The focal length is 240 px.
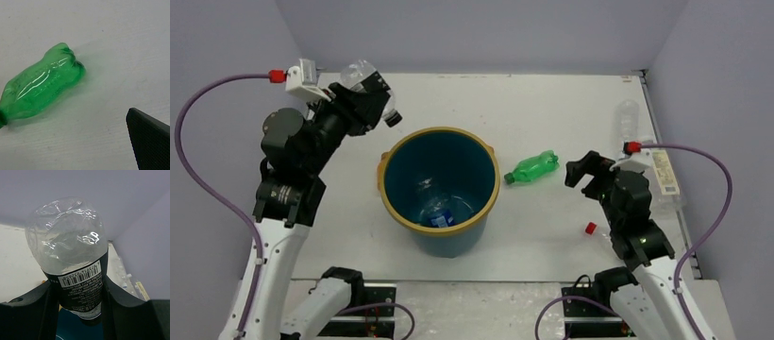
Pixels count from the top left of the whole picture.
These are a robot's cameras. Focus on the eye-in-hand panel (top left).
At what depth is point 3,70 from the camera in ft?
1.336

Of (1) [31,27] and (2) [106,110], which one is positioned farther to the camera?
(1) [31,27]

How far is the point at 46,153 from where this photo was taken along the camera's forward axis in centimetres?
33.7

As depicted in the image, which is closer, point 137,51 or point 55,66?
point 55,66

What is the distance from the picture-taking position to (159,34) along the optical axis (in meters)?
0.344

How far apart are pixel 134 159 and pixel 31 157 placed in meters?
0.142

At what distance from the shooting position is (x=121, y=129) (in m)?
0.318

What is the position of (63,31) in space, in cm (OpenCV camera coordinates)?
(-3.6, -8.9, 39.5)

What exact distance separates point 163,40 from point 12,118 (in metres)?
0.239

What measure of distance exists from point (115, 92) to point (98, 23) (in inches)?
4.57

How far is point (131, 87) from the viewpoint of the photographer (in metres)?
0.332

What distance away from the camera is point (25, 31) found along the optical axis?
0.420 metres

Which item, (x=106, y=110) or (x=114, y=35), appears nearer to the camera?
(x=106, y=110)

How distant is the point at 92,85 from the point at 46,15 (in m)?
0.162

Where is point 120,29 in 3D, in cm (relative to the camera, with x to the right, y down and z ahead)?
(5.2, -8.3, 36.6)

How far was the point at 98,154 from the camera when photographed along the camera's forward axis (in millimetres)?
316

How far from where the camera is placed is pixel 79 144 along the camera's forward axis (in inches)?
12.90

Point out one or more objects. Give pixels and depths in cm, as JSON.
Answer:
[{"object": "green bottle", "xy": [41, 85], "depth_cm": 32.4}]
